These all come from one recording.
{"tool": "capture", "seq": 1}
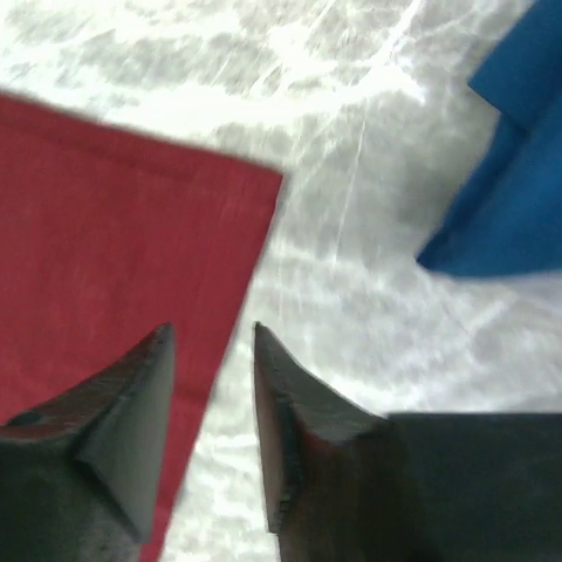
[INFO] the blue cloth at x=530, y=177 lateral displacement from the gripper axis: 9 cm right
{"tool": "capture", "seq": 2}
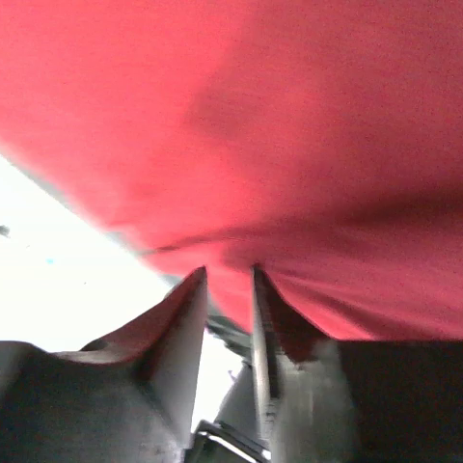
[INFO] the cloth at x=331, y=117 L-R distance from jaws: 2 cm right
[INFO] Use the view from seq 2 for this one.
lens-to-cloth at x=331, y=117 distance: 7 cm
